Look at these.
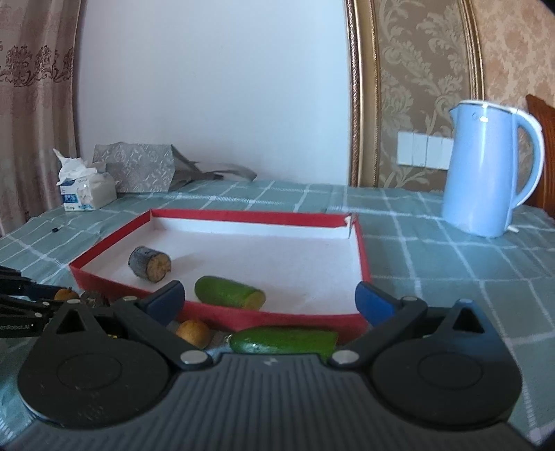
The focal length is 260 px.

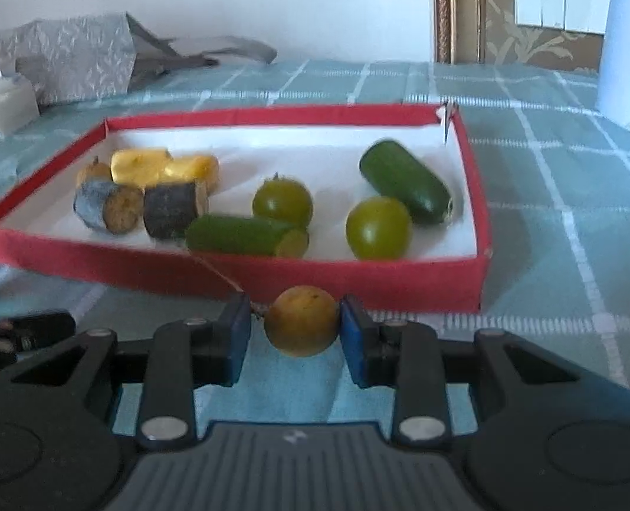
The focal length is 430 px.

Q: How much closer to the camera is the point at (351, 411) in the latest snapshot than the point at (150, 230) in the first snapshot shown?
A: 0.220 m
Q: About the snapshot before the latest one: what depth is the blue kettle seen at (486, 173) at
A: approximately 0.321 m
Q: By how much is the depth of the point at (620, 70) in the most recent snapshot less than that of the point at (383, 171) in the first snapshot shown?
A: 0.300 m
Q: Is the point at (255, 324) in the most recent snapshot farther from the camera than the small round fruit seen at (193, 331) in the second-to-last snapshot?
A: yes
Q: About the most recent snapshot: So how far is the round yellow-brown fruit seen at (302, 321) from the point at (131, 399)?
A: approximately 0.087 m
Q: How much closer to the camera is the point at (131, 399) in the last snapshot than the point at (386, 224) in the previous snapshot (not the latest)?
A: 0.239 m
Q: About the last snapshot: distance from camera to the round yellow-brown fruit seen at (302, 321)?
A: approximately 0.128 m
